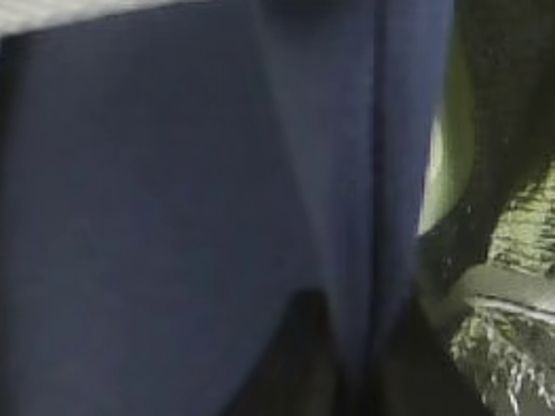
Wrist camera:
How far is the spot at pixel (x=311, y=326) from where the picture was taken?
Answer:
Approx. 10.8 centimeters
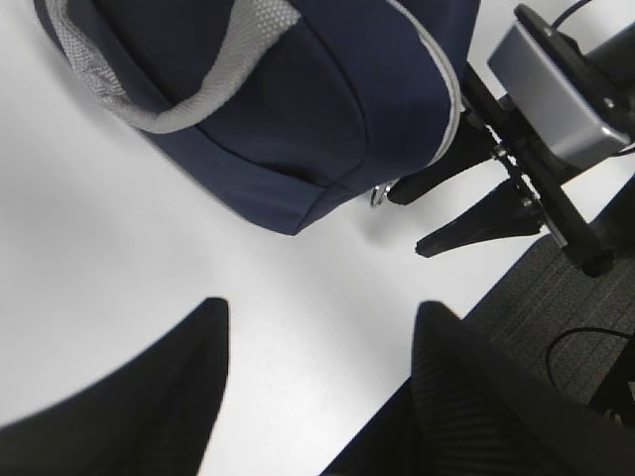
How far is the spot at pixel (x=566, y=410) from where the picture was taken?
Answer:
Approx. 7.3 centimeters
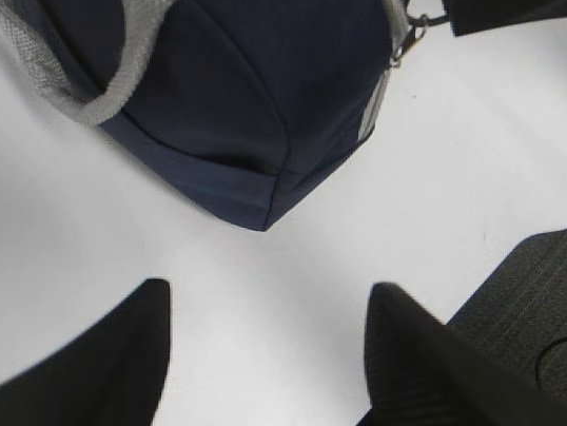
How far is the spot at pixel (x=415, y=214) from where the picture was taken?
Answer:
Approx. 32.6 centimeters
